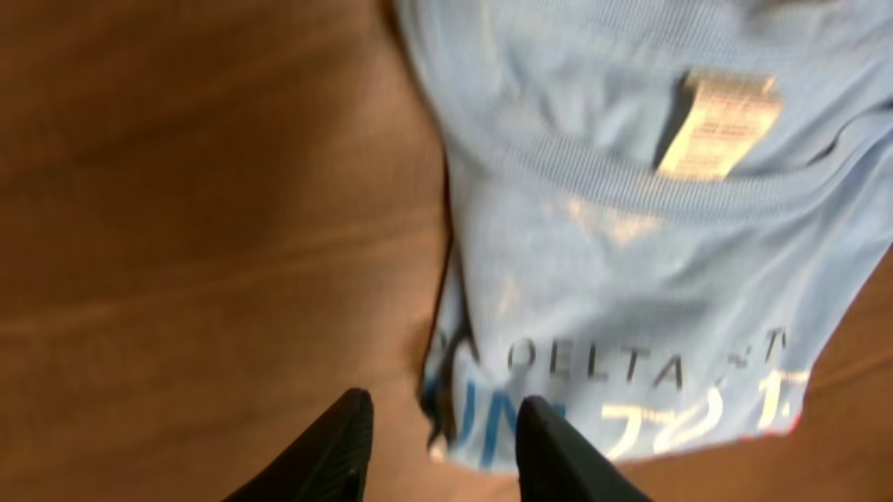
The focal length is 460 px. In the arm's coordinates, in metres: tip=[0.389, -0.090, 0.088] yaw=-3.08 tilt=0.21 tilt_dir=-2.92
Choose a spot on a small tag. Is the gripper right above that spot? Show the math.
Small tag: pixel (736, 106)
Going straight down, the gripper lands at: (396, 239)
Error right in the image ≈ 0.104 m
Error up in the image ≈ 0.056 m
Image right, in the arm's axes = (cos(yaw), sin(yaw)) = (cos(-3.08), sin(-3.08)) = (-0.998, -0.062)
Image up, in the arm's axes = (-sin(yaw), cos(yaw)) = (0.062, -0.998)
Move = error right × image right + error up × image up = 0.104 × (-0.998, -0.062) + 0.056 × (0.062, -0.998) = (-0.100, -0.062) m
Goal = tip + move = (0.389, -0.090) + (-0.100, -0.062) = (0.289, -0.152) m
Distance to move = √((-0.100)² + (-0.062)²) = 0.118 m
Lined up (within 0.02 m)? 0.118 ≥ 0.02, so no
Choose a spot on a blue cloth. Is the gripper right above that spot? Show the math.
Blue cloth: pixel (649, 290)
Going straight down, the gripper lands at: (396, 239)
Error right in the image ≈ 0.097 m
Error up in the image ≈ -0.017 m
Image right, in the arm's axes = (cos(yaw), sin(yaw)) = (cos(-3.08), sin(-3.08)) = (-0.998, -0.062)
Image up, in the arm's axes = (-sin(yaw), cos(yaw)) = (0.062, -0.998)
Move = error right × image right + error up × image up = 0.097 × (-0.998, -0.062) + (-0.017) × (0.062, -0.998) = (-0.098, 0.011) m
Goal = tip + move = (0.389, -0.090) + (-0.098, 0.011) = (0.291, -0.079) m
Distance to move = √((-0.098)² + 0.011²) = 0.099 m
Lined up (within 0.02 m)? 0.099 ≥ 0.02, so no
